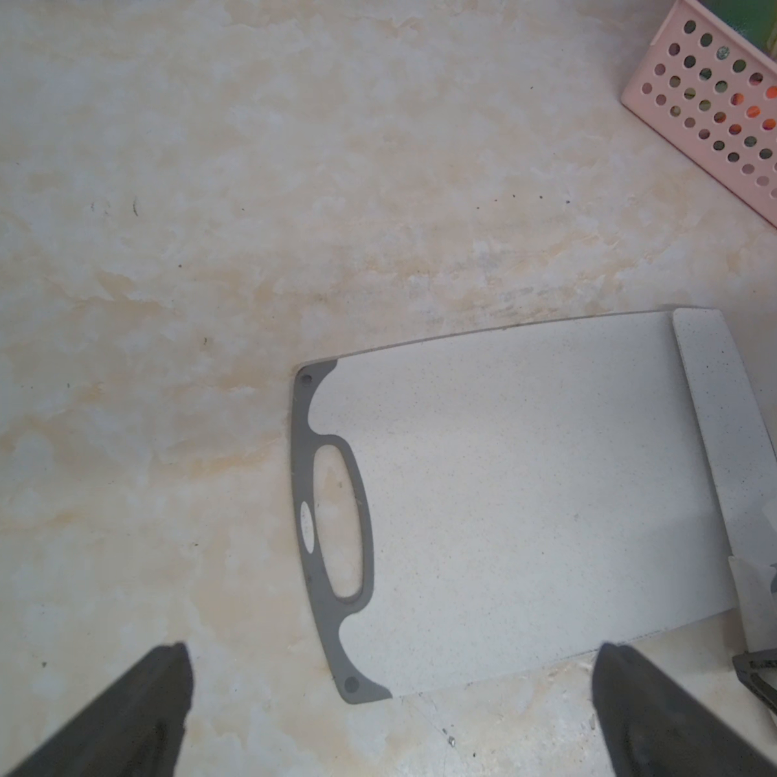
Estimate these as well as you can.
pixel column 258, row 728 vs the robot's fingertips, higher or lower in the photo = lower
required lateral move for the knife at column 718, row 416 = right
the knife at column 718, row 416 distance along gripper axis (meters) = 0.213
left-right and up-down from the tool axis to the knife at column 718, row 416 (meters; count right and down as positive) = 0.250, 0.063
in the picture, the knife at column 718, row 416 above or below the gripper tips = above
